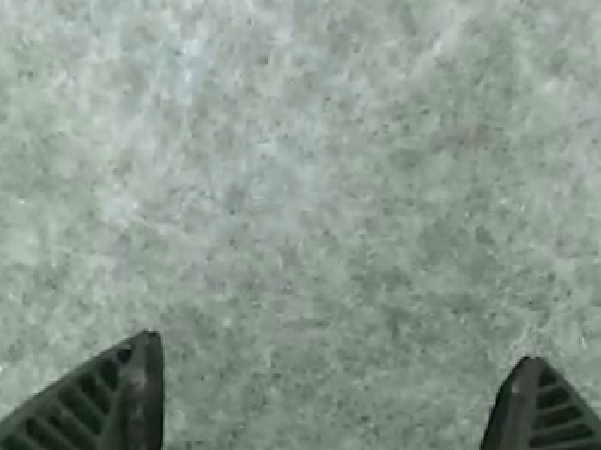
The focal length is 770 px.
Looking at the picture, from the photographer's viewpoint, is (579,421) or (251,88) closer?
(579,421)

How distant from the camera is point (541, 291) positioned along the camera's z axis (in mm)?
155

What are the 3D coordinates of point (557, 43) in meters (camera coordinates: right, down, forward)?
(0.050, -0.035, 0.158)

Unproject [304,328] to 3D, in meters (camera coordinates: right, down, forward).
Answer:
(0.001, 0.019, 0.139)

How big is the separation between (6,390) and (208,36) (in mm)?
69

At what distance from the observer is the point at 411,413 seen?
14.5cm

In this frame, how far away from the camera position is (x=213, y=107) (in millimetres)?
135

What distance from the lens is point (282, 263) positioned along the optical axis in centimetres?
13.8

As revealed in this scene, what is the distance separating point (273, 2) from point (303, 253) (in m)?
0.045

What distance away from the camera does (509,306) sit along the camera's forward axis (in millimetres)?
153

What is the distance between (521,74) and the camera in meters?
0.155

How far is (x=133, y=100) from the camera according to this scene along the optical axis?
131 millimetres

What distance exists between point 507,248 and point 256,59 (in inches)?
2.37

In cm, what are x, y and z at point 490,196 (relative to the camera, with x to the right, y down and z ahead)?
(3.6, -0.5, 15.2)

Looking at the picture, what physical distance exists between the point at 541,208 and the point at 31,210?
0.315ft

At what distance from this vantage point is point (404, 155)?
0.147 metres

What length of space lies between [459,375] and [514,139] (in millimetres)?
46

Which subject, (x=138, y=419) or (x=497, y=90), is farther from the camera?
(x=497, y=90)

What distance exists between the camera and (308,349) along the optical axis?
5.48 inches

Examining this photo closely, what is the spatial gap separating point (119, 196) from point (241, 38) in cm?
3.6
